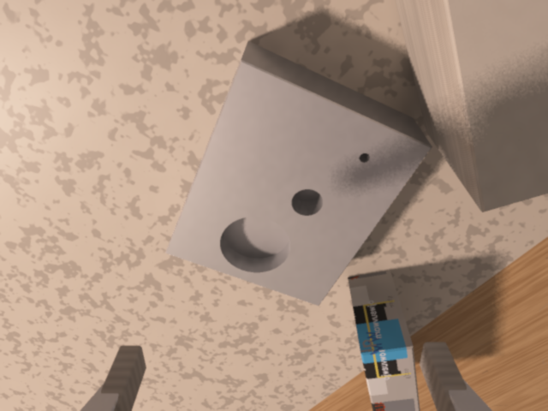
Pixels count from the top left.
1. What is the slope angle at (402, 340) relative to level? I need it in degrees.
90 degrees
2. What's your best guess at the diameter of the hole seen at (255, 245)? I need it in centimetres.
3.2 centimetres
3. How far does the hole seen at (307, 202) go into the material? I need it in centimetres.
1.2 centimetres
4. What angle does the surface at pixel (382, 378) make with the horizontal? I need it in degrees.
0 degrees
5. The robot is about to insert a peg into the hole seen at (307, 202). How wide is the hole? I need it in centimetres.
1.3 centimetres
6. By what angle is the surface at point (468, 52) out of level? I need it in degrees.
0 degrees
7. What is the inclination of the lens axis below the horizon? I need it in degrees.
57 degrees
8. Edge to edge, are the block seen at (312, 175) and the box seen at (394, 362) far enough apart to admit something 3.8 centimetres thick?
no
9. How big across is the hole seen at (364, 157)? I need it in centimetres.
0.4 centimetres
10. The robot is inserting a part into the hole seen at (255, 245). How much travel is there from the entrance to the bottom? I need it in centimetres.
1.0 centimetres
